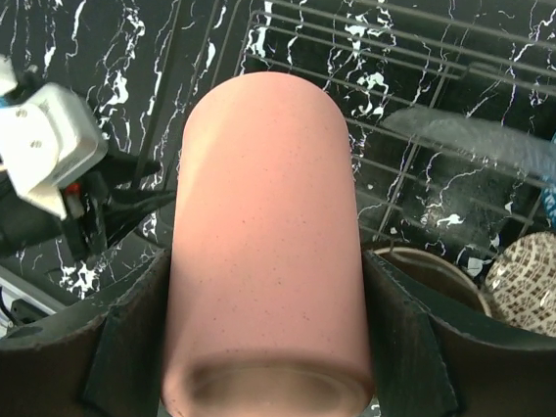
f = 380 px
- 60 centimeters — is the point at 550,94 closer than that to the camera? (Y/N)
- Y
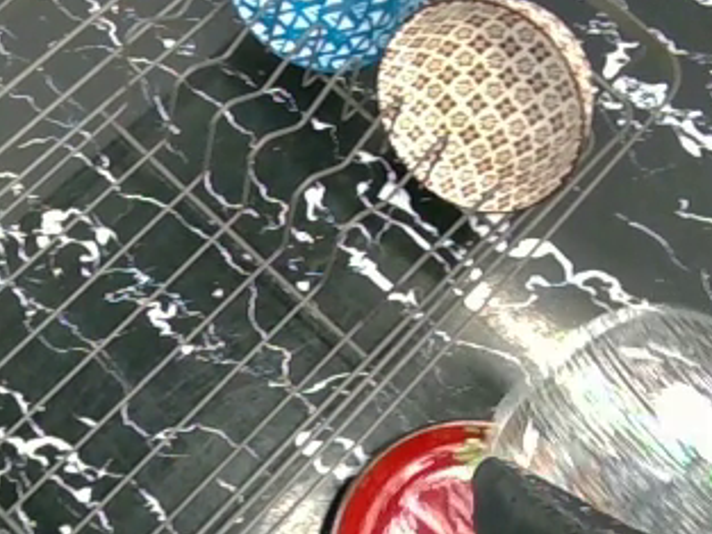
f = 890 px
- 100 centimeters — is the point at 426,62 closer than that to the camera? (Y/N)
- Y
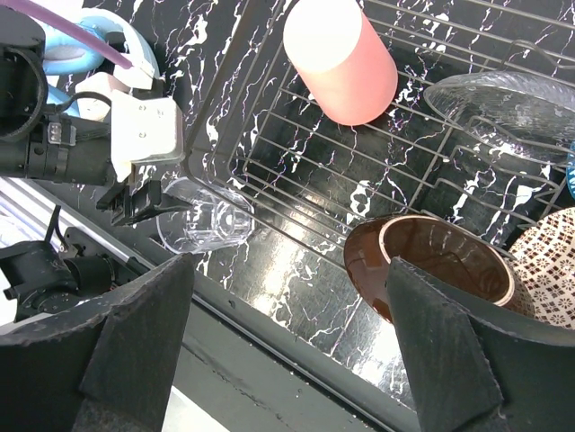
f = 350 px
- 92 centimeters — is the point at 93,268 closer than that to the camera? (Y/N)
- Y
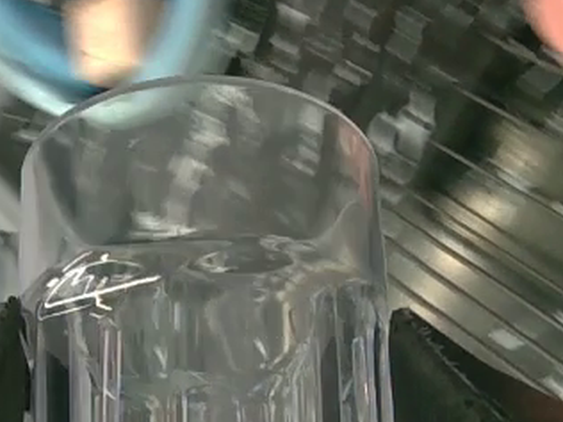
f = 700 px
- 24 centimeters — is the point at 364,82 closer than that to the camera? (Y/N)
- N
